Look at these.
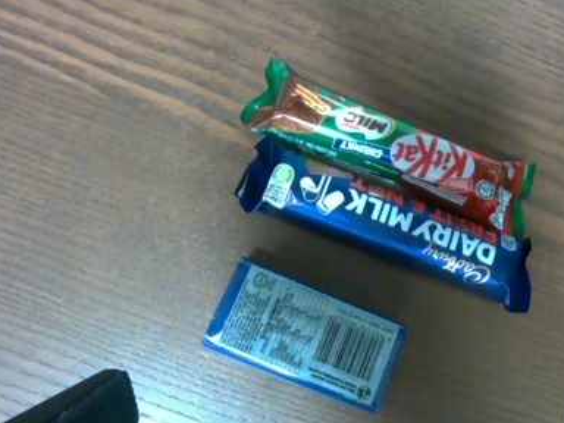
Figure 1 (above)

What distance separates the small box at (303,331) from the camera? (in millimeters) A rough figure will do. 194 millimetres
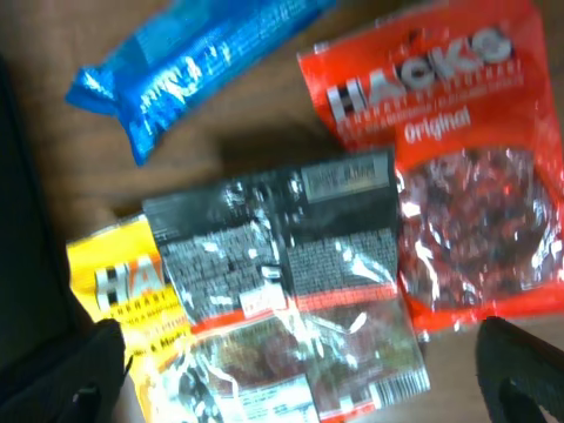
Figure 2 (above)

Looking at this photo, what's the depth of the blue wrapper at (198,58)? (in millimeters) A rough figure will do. 183 millimetres
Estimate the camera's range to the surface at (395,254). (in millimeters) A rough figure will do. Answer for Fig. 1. 214 millimetres
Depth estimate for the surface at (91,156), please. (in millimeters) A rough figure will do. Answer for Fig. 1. 233 millimetres
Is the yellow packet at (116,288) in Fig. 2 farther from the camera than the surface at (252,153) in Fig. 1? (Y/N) N
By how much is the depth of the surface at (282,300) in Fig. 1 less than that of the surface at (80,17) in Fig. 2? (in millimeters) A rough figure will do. 30 millimetres
